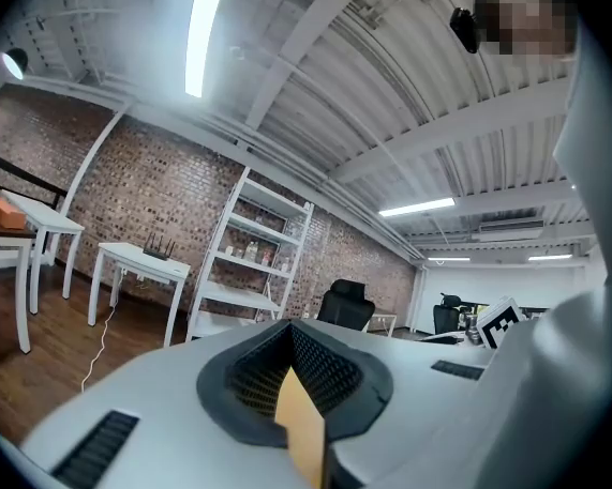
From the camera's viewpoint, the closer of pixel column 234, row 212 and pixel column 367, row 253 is pixel column 234, row 212.
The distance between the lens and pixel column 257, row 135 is 5.5 feet.
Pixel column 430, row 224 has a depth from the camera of 10.9 feet.
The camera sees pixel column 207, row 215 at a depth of 5.9 feet.
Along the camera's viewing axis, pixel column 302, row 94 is 4.5 feet out.
